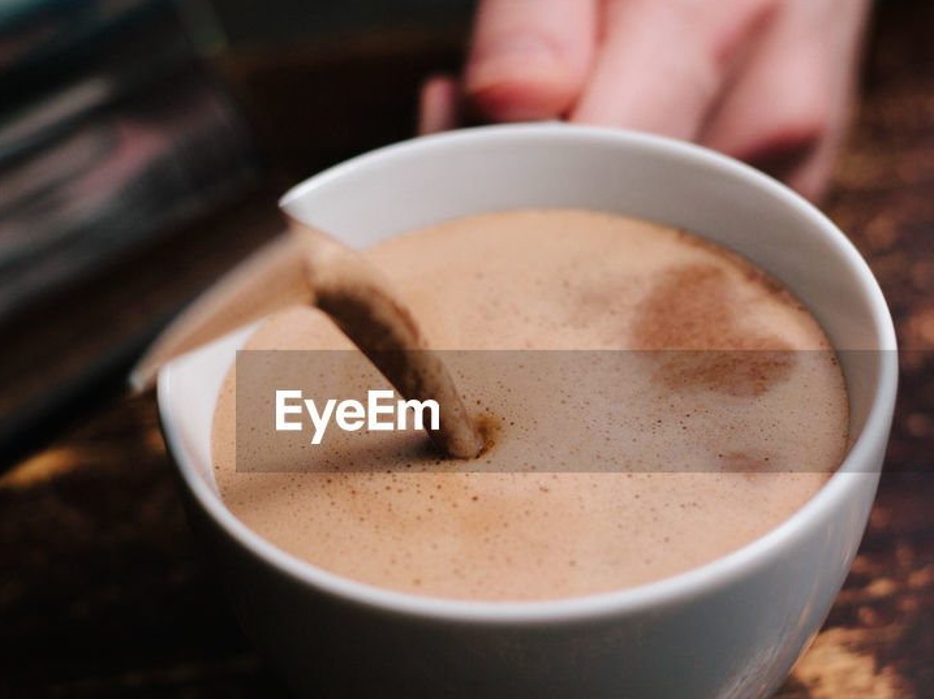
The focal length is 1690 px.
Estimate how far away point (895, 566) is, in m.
0.32
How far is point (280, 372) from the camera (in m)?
0.29
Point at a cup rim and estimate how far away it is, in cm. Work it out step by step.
Pixel: (611, 598)
Edge pixels: (216, 518), (891, 342)
Apparent size = √((891 - 216)² + (518 - 342)²) = 698 px
Actual size ≈ 9.3 cm
Distance = focal length · actual size / apparent size = 1690 · 9.3 / 698 = 22.5 cm
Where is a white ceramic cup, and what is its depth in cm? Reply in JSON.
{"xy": [582, 655], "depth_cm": 22.3}
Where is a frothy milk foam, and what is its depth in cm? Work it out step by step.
Pixel: (563, 509)
Edge pixels: (223, 490), (833, 354)
Apparent size = √((833 - 223)² + (490 - 354)²) = 625 px
Actual size ≈ 9.7 cm
Distance = focal length · actual size / apparent size = 1690 · 9.7 / 625 = 26.2 cm
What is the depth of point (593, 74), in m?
0.36
